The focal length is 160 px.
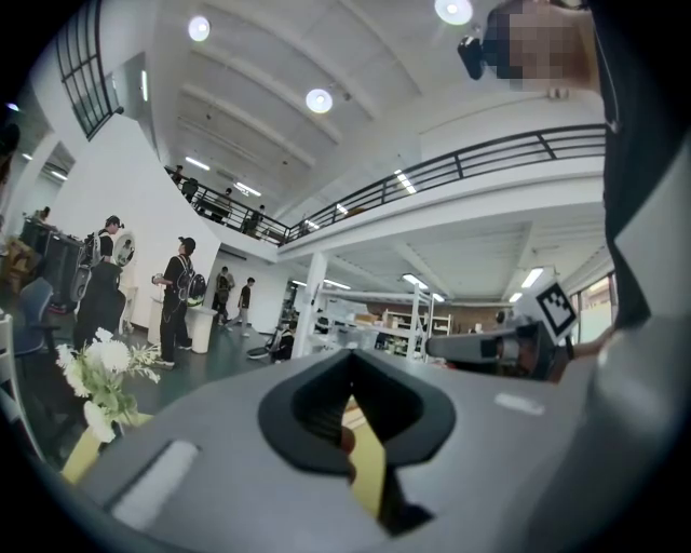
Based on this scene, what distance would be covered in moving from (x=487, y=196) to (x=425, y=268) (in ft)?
7.658

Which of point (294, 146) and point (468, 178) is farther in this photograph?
point (294, 146)

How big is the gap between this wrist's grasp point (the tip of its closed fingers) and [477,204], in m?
1.962

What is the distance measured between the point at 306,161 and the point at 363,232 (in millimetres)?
4532

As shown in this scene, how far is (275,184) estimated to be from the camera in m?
6.411

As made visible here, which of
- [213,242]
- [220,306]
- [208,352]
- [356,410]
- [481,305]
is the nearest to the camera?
[356,410]

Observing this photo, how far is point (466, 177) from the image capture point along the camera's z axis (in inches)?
64.69

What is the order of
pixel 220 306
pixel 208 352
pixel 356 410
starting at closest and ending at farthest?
pixel 356 410, pixel 208 352, pixel 220 306

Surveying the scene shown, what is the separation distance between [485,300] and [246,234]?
8.762m

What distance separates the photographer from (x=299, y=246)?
393.7 centimetres

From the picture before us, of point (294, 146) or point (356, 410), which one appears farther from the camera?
point (294, 146)

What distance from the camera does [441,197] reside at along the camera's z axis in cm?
160.0

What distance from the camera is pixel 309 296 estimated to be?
9.830ft

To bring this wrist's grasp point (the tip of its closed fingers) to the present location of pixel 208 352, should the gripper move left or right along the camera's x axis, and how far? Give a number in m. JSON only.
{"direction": "left", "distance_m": 2.408}

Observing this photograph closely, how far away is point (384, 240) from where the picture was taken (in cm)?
228.2

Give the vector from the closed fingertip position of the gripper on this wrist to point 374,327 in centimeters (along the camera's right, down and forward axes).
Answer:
(32.2, 67.2, 178.4)

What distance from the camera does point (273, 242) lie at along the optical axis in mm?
5174

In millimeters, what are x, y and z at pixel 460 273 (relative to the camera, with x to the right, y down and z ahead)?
(2840, 136, 3586)

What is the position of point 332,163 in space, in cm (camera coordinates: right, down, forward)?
(-47.5, -331.5, 460.1)

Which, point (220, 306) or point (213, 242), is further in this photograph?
point (220, 306)

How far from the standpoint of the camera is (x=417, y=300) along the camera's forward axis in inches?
64.37

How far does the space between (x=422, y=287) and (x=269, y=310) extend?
204.29 inches

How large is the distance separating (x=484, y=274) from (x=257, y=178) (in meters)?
8.865

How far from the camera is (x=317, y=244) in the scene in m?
3.330

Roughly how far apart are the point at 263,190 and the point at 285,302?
5.310 m

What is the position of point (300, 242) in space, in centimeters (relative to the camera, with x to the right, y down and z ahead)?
(-112.1, -62.9, 381.4)

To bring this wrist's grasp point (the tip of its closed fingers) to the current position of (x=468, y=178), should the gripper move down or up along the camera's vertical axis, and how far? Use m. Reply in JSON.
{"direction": "up", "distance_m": 1.036}
